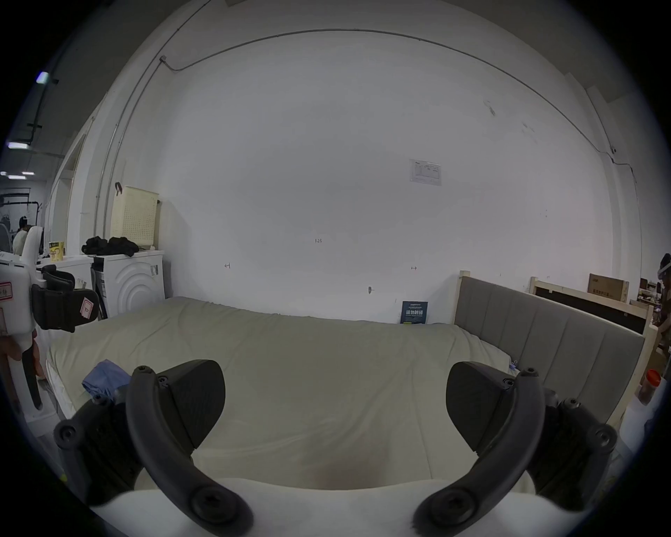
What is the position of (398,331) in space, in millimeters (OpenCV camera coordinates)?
(340, 341, 1007)

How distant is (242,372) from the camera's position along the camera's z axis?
0.56m

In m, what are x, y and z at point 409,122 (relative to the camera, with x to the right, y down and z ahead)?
(0.523, -1.031, 1.093)

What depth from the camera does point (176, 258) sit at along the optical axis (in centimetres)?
130.4

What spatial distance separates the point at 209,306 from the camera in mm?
1129

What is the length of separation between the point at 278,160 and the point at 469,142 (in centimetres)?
141.6

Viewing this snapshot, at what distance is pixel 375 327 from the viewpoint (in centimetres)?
107.6

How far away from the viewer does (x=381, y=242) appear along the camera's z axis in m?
1.20

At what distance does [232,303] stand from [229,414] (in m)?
1.05

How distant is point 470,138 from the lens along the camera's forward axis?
105.9cm

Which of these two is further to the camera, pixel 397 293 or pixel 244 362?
pixel 397 293

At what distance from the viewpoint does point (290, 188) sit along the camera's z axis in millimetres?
1202

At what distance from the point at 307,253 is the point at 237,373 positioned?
32.62 inches

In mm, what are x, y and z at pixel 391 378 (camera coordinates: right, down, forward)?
(191, 376, 597)

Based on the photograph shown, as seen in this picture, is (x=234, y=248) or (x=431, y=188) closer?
(x=431, y=188)

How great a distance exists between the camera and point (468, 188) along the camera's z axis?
1118mm

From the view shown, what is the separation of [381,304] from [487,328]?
66.1 centimetres

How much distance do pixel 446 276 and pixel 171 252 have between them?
2146 millimetres

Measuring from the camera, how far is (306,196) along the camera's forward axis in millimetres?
1201

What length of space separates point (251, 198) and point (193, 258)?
2.211ft

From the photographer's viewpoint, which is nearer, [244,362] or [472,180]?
[244,362]
